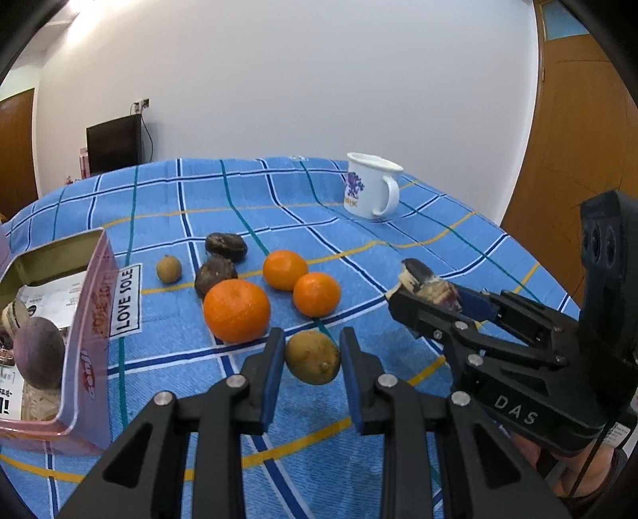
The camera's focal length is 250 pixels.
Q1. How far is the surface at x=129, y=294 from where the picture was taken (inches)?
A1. Approximately 6.9 in.

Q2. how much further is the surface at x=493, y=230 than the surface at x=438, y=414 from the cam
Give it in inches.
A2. My estimate is 10.7 in.

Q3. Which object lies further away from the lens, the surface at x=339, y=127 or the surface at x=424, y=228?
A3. Probably the surface at x=339, y=127.

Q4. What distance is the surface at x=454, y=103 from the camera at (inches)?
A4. Looks like 34.3 in.

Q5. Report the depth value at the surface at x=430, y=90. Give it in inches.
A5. 34.1 in.

